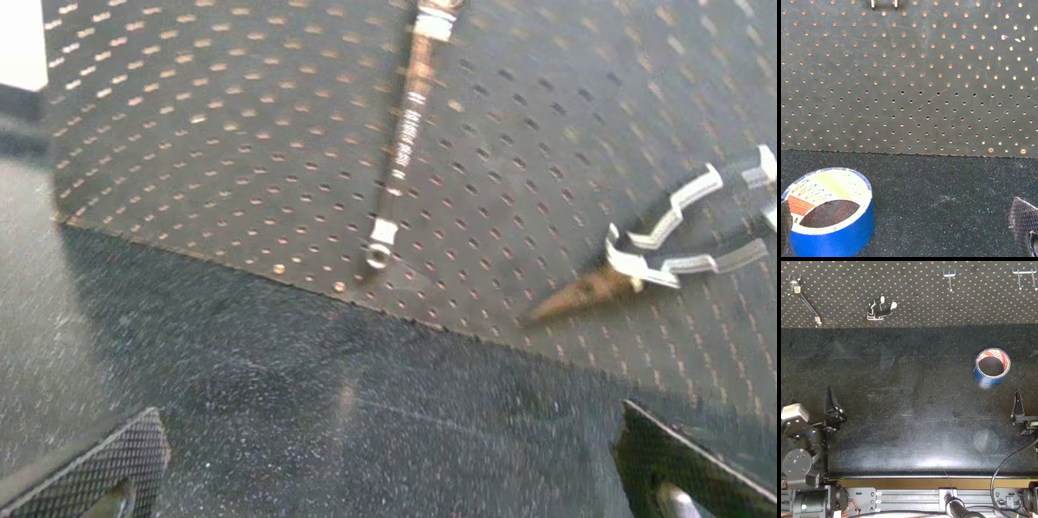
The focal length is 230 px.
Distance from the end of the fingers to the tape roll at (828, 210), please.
21.7 cm
